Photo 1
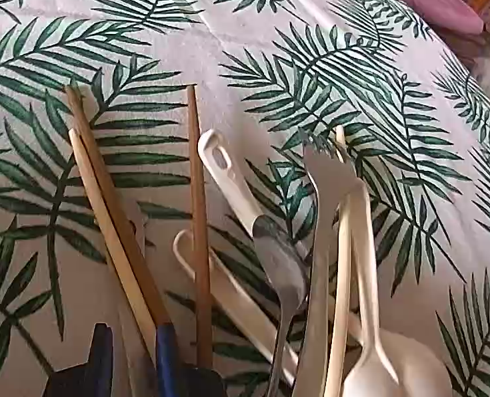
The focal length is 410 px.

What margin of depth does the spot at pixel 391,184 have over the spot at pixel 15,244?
8.8 cm

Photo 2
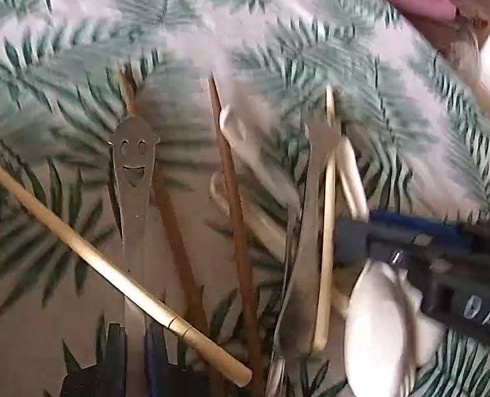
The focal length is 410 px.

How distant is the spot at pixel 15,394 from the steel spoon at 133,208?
8.6 cm

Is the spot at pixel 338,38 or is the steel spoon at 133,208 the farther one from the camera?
the spot at pixel 338,38

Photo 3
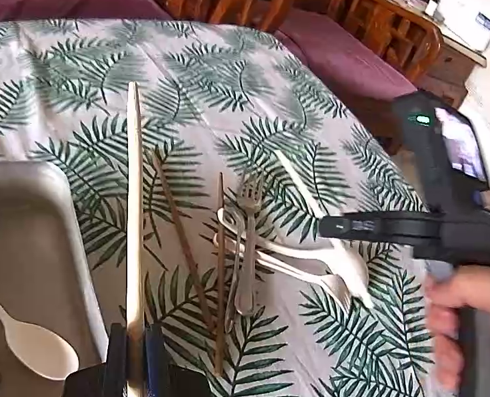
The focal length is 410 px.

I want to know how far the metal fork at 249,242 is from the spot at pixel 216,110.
22.2 cm

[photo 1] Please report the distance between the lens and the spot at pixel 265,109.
21.9 cm

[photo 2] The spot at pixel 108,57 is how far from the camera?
24.2 cm

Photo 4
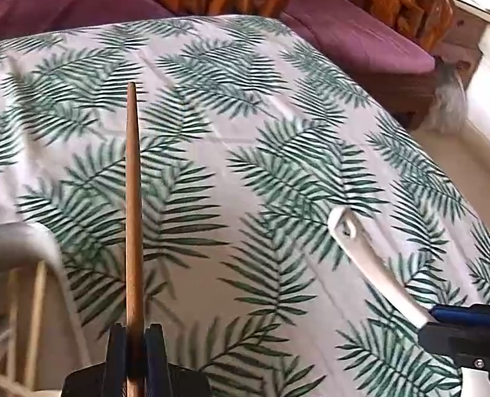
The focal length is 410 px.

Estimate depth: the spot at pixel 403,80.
112.7 cm

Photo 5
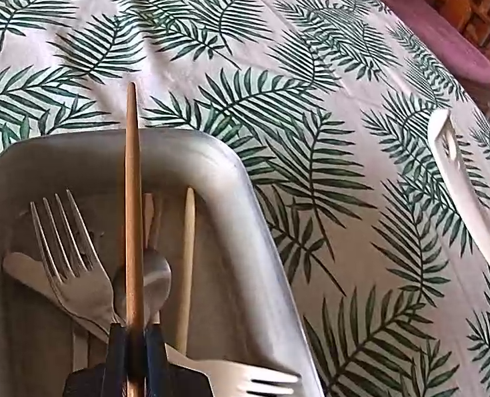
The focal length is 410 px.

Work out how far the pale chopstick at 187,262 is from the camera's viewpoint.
21.3 cm

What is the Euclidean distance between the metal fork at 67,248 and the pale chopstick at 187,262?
6.7 cm

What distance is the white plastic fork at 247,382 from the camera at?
16.7 cm

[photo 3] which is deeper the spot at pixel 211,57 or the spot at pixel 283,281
the spot at pixel 211,57

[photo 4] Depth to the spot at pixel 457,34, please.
137.1 cm

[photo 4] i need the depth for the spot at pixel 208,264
32.2 cm

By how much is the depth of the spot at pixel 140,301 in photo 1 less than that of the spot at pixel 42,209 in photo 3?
17.5 cm

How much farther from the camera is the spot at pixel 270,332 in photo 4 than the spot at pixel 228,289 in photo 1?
14.7 cm

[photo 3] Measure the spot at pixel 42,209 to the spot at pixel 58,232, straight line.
2.7 cm

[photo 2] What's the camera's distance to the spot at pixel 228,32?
29.8 cm

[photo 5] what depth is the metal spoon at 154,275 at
19.3 cm

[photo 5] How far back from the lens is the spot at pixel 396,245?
29.2 cm

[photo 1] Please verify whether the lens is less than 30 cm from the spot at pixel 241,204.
yes

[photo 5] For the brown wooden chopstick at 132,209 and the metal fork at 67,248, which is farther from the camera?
the metal fork

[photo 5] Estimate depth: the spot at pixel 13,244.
17.5 cm

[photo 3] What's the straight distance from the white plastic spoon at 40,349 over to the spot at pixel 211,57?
52.6 cm

